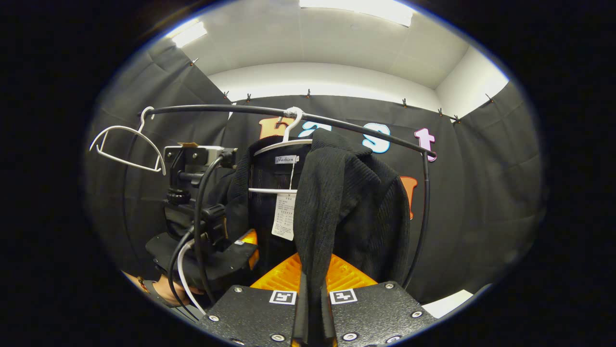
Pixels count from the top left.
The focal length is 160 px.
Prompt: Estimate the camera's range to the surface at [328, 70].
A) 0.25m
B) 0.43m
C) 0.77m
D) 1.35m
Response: D

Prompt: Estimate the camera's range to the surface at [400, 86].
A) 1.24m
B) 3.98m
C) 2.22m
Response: A

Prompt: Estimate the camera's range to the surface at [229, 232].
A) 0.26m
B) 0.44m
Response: A

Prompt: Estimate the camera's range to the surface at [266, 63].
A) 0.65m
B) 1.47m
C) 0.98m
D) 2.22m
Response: B

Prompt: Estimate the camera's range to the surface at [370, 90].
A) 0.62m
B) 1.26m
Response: B

